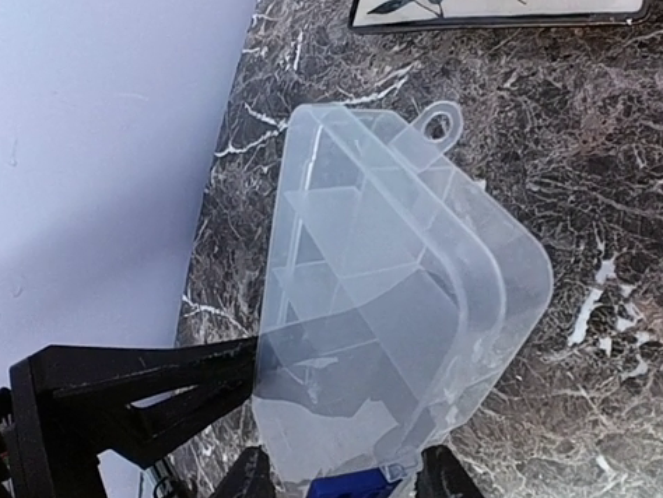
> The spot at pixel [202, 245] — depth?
0.489 meters or so.
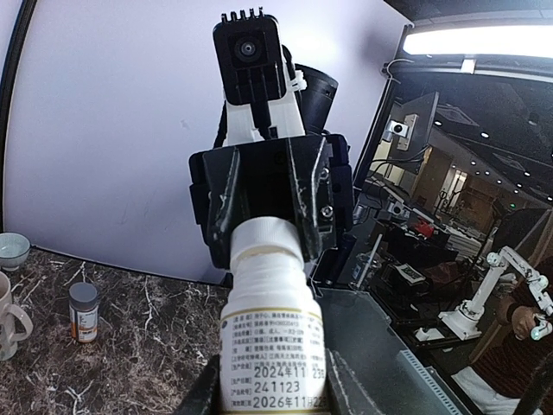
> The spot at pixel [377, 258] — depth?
1.038 meters or so.
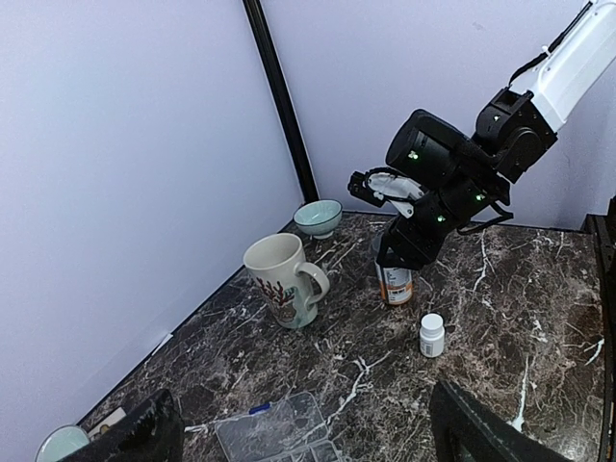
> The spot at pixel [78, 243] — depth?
0.472 meters or so.
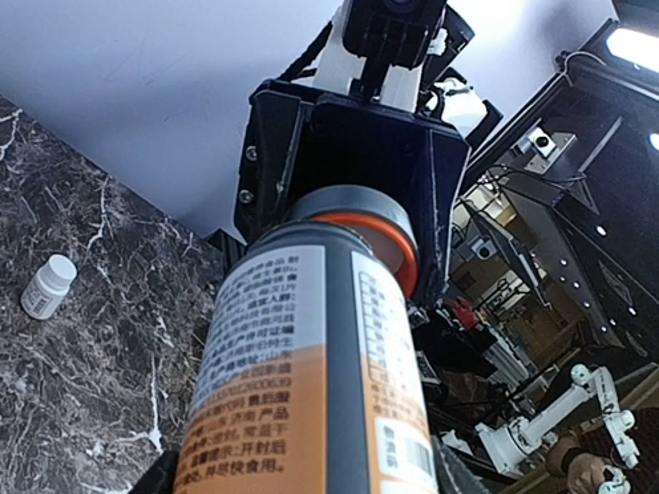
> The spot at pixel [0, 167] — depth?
0.433 meters or so.
